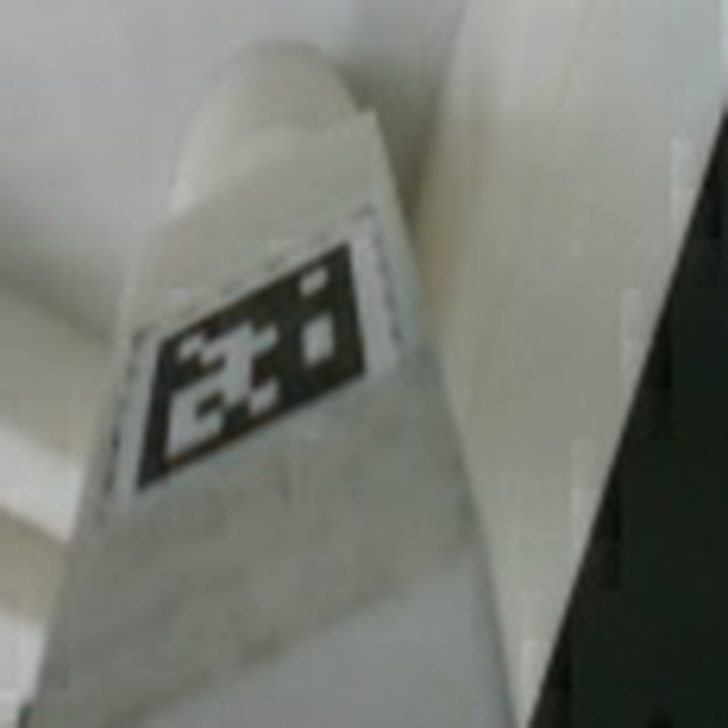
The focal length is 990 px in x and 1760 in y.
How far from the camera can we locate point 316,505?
6.9 cm

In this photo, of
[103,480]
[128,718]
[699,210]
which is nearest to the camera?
[128,718]

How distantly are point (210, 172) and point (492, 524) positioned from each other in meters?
0.047

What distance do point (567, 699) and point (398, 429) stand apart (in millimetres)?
119

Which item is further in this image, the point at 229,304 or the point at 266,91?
the point at 266,91

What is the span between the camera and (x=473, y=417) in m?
0.134

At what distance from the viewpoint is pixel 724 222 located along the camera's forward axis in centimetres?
16.5

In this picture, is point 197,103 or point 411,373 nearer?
point 411,373

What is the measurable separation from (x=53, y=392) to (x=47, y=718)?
0.074 meters

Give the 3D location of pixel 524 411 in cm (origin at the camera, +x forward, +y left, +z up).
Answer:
(13.4, -2.1, -0.3)

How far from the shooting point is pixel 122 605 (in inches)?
2.75

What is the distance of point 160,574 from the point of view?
0.070m

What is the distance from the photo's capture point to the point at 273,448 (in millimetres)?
76

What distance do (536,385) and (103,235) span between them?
64 millimetres

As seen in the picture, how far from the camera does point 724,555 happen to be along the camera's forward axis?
0.180 meters

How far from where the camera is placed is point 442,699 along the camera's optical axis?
0.204ft

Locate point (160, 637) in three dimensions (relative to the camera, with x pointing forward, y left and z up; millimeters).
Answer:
(66, 14, -10)

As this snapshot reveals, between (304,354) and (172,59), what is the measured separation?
67 mm

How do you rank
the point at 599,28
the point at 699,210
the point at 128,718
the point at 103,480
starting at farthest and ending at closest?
1. the point at 699,210
2. the point at 599,28
3. the point at 103,480
4. the point at 128,718

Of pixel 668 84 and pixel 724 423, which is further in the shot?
pixel 724 423

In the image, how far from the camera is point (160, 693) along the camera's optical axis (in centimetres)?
6.2

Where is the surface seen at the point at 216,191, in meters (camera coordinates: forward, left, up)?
(0.119, 0.018, 0.012)
